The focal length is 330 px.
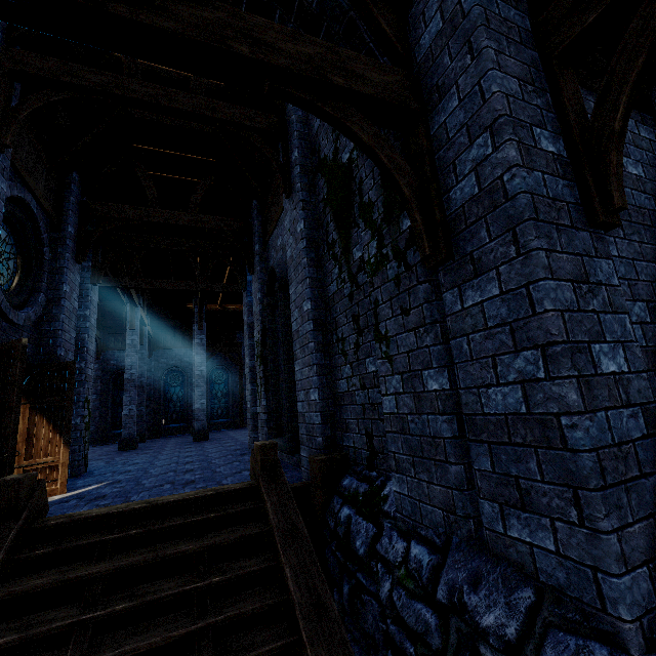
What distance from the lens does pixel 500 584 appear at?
2.01m

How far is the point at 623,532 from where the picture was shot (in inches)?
63.9

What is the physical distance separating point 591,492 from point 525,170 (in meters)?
1.85

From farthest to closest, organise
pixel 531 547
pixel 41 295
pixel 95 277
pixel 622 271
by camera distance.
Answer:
pixel 95 277 → pixel 41 295 → pixel 622 271 → pixel 531 547

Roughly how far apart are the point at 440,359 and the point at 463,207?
3.81 feet

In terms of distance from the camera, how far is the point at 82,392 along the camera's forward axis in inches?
349

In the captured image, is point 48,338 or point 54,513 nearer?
point 54,513

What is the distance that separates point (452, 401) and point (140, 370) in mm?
20330

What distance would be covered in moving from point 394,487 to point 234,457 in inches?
285

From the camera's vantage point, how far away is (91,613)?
119 inches

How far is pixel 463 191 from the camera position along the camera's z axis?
2.39 meters

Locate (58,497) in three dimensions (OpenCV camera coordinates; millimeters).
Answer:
(-5124, 3230, 6246)

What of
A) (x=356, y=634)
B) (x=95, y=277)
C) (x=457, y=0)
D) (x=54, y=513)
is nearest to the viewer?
(x=457, y=0)

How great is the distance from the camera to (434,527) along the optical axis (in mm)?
2680

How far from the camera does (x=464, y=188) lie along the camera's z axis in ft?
7.82

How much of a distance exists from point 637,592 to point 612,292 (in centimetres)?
162

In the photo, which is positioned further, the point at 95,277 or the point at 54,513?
the point at 95,277

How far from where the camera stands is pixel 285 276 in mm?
7461

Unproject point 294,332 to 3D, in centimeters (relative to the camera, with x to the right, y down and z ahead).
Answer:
(-63, 9, 617)

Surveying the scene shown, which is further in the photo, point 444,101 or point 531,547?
point 444,101

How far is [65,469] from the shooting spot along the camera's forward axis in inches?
259

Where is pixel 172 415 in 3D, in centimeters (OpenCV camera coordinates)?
(-1075, 607, 2270)

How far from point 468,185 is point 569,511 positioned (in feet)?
6.90
